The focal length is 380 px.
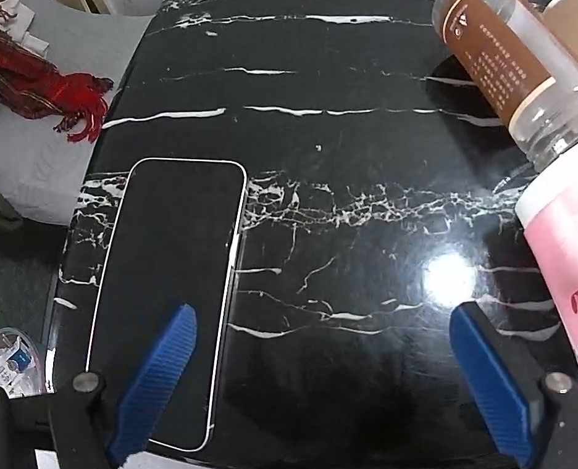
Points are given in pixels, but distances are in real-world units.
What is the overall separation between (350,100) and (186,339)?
161 mm

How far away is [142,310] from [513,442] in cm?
16.6

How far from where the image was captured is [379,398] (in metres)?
0.158

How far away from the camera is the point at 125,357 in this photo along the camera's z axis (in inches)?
3.46

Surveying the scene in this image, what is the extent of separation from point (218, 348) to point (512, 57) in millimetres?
199

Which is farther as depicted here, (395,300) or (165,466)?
(165,466)

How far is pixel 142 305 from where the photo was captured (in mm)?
179

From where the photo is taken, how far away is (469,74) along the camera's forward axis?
0.189 m

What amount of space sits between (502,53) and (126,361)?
203mm

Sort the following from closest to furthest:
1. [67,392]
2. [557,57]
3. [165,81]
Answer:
[67,392] < [557,57] < [165,81]

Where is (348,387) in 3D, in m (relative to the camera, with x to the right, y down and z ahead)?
(0.026, 0.070, 0.161)

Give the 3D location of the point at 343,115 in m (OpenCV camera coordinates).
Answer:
(0.031, -0.067, 0.207)

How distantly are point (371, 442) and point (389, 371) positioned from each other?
0.035m

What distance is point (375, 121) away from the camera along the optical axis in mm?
202

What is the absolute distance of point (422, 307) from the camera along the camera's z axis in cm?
16.7

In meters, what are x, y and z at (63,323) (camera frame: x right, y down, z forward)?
(-0.132, 0.054, 0.190)

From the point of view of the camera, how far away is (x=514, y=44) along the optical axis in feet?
0.479

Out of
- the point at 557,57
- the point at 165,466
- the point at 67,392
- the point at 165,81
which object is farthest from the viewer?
the point at 165,466

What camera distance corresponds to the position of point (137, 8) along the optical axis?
0.774 m

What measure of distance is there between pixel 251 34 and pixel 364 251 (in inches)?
6.81

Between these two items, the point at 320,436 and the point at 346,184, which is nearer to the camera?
the point at 320,436

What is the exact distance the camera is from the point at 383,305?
17.0 centimetres
